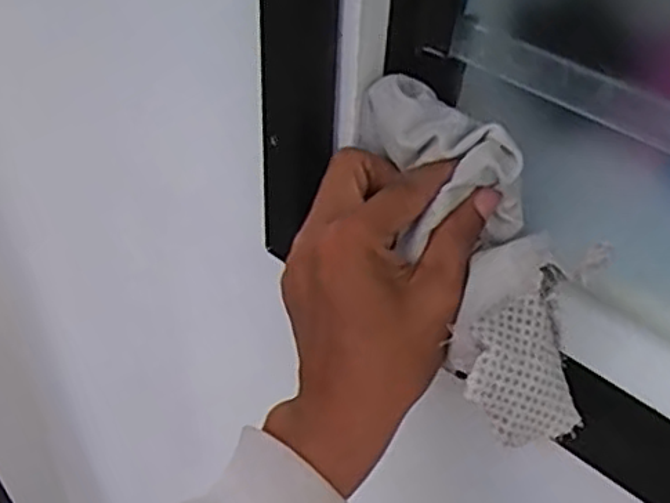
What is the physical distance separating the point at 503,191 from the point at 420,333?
0.262 ft

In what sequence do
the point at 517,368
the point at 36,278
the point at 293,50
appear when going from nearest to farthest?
the point at 517,368, the point at 293,50, the point at 36,278

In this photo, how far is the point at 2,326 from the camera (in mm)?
1035

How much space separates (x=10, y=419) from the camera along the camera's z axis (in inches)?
41.92

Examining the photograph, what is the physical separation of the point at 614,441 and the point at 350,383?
0.365ft

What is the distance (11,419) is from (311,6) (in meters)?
0.886

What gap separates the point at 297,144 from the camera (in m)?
0.387

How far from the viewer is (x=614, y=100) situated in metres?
0.324

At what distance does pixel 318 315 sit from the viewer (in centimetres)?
33.5

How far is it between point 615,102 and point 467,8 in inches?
2.92

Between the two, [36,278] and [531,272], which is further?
[36,278]

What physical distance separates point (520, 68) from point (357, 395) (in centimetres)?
15.7

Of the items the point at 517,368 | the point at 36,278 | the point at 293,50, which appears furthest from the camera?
the point at 36,278

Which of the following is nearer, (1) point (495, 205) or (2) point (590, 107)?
(2) point (590, 107)

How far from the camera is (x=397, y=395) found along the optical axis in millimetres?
335

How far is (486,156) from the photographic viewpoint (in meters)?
0.342

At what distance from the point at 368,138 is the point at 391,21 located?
0.057 m

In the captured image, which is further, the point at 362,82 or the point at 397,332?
the point at 362,82

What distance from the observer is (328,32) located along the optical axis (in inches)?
13.98

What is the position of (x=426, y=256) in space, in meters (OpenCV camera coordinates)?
(0.040, 0.002, 0.352)

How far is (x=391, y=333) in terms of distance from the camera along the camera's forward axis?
32.8 centimetres

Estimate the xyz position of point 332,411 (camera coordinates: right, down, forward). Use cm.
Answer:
(-0.1, 6.6, 32.9)

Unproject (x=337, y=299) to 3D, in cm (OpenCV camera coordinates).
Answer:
(0.1, 2.0, 32.6)
